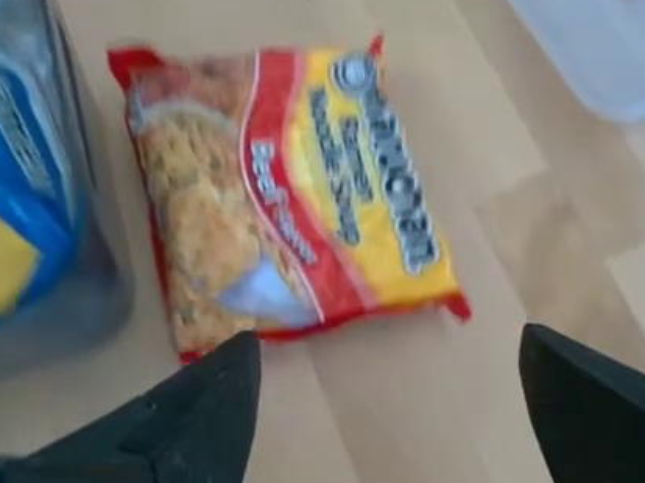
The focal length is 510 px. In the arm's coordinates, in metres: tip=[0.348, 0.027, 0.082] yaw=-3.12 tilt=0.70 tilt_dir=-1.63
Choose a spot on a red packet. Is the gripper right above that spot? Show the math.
Red packet: pixel (285, 193)
Where the gripper would land: (349, 397)
Error right in the picture ≈ -0.026 m
Error up in the picture ≈ 0.071 m
Picture right, in the arm's axes = (cos(yaw), sin(yaw)) = (cos(-3.12), sin(-3.12)) = (-1.000, -0.022)
Picture up, in the arm's axes = (-sin(yaw), cos(yaw)) = (0.022, -1.000)
Move = error right · picture right + error up · picture up = -0.026 · (-1.000, -0.022) + 0.071 · (0.022, -1.000) = (0.028, -0.070) m
New position = tip + move = (0.348, 0.027) + (0.028, -0.070) = (0.376, -0.043) m
Length of the move = √(0.028² + (-0.070)²) = 0.075 m
Lined up (within 0.02 m)? 0.075 ≥ 0.02, so no
